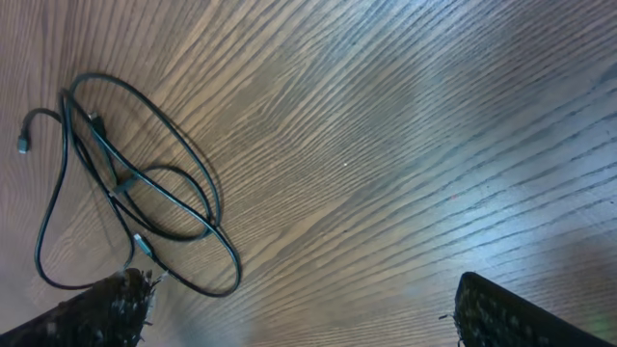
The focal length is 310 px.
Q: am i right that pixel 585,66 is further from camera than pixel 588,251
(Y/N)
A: N
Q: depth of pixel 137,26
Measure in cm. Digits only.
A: 24.1
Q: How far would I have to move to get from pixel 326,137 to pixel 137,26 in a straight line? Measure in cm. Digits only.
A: 17.2
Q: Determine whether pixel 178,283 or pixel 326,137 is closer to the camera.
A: pixel 326,137
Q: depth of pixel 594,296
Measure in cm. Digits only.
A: 19.3
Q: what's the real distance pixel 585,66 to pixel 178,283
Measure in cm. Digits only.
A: 44.7
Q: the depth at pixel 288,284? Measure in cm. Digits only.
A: 31.5
